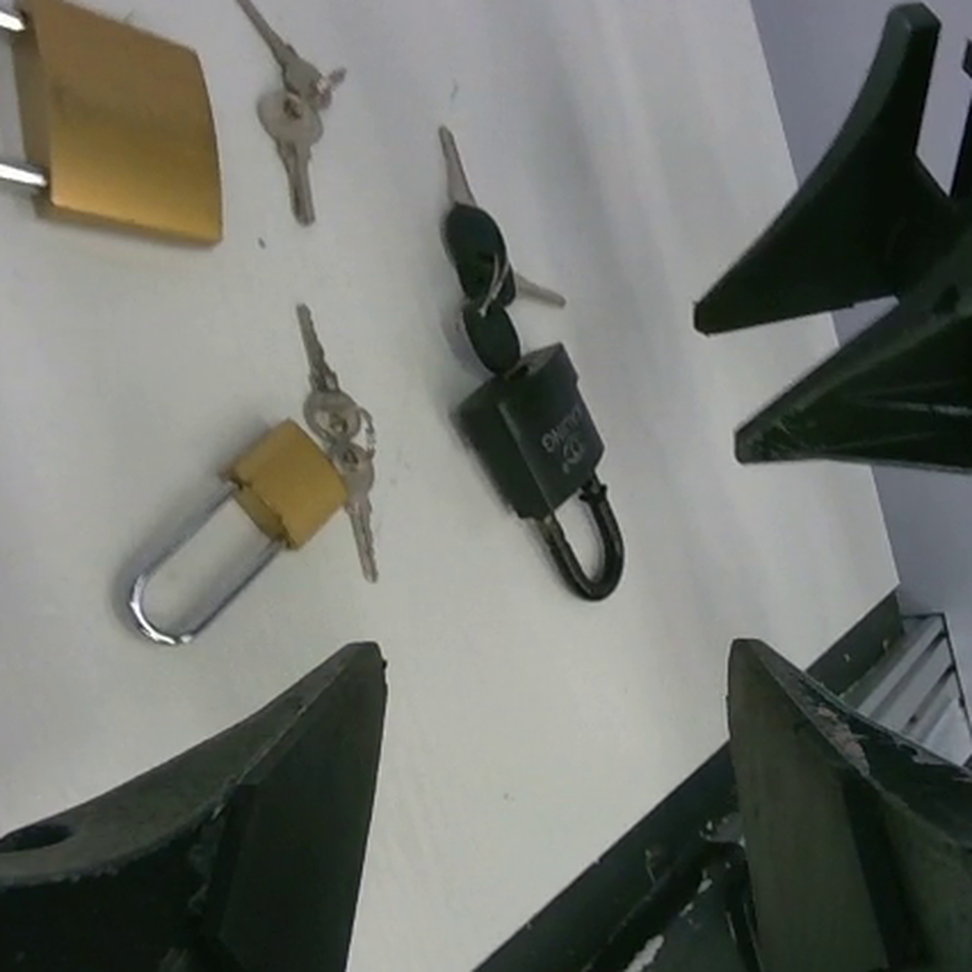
The physical length of the brass padlock at pixel [284, 480] comes to roughly 7 cm.
Measured from the camera, the farther of the black padlock at pixel [525, 423] and the brass padlock at pixel [284, 480] is the black padlock.
